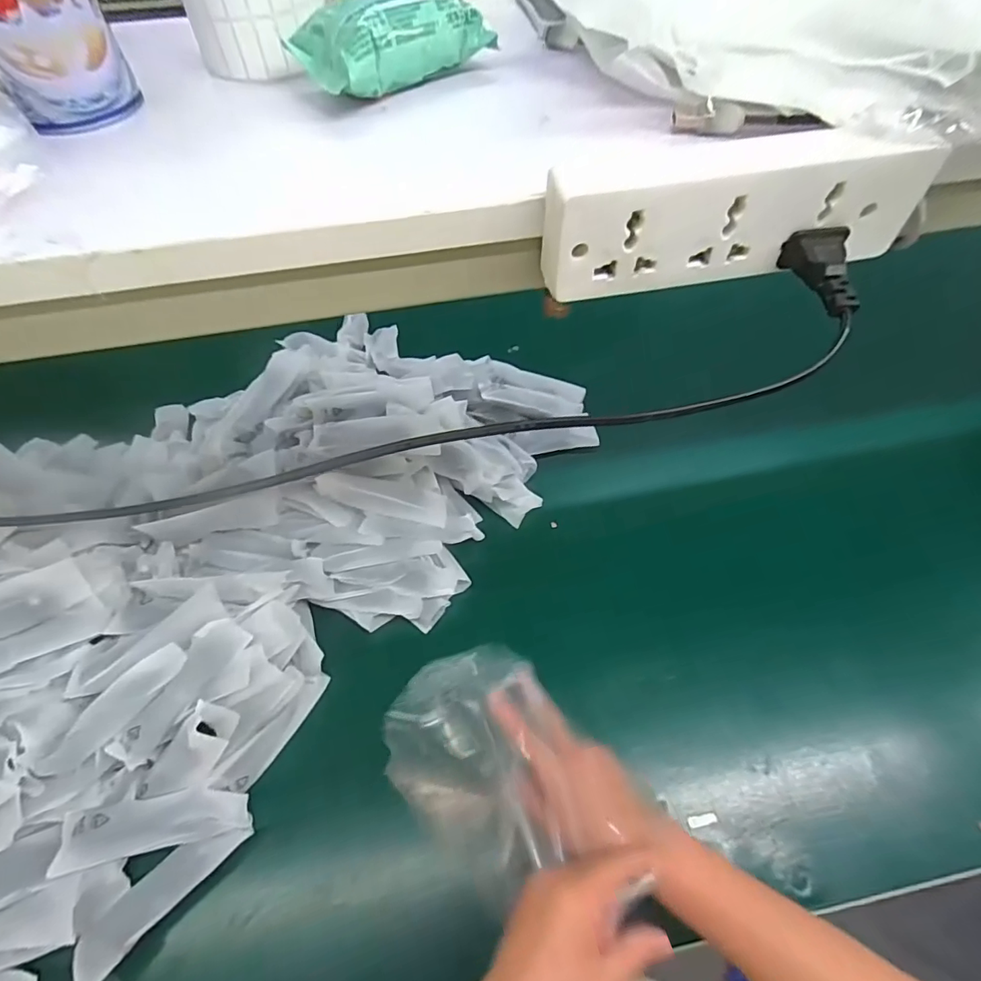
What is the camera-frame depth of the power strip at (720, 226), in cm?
22.4
